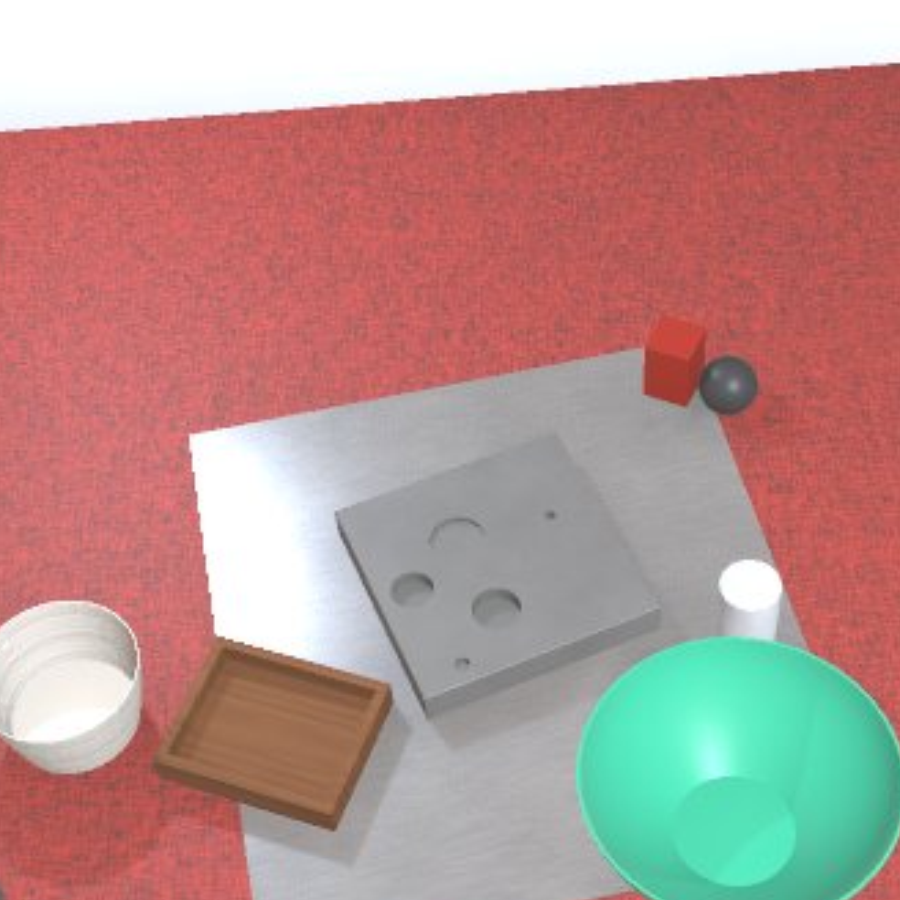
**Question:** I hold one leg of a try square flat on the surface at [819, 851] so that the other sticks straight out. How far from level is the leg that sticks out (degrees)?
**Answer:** 49°

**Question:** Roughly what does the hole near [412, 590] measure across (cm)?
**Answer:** 2.9 cm

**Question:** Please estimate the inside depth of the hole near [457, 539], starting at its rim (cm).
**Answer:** 0.4 cm

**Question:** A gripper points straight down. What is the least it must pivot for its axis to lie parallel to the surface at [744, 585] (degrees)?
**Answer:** 90°

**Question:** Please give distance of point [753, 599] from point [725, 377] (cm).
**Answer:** 20.8 cm

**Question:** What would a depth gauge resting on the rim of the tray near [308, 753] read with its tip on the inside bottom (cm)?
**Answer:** 1.5 cm

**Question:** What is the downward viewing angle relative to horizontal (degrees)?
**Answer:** 50°

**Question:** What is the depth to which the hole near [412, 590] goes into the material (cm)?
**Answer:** 1.1 cm

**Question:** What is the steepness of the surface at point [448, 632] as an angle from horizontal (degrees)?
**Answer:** 0°

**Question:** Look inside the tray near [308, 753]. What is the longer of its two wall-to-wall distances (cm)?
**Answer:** 10.8 cm

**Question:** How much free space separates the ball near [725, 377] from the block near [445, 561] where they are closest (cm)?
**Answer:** 11.0 cm

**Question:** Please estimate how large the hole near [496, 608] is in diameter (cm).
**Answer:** 3.3 cm

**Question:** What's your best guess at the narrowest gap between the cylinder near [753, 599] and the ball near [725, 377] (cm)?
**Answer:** 16.4 cm

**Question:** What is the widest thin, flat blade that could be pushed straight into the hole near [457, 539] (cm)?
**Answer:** 3.7 cm

